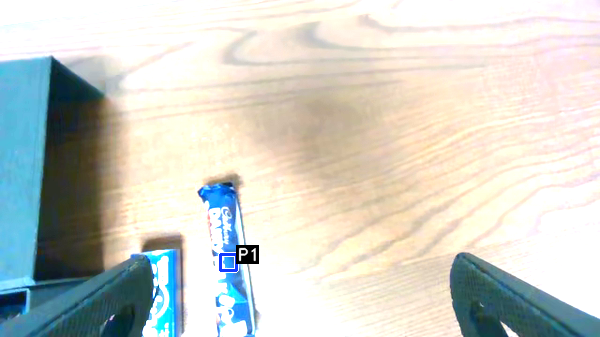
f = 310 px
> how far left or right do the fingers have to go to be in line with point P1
Left by 0.060m.
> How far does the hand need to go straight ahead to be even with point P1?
0.132m.
